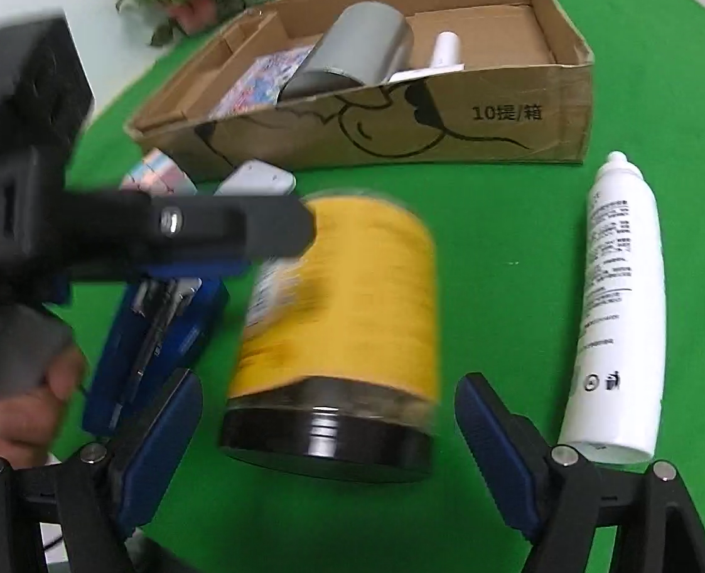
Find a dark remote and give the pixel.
not in the image
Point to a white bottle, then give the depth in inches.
619,305, 5.1in
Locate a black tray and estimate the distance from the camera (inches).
not visible
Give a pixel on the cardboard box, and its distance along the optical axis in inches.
512,123, 8.6in
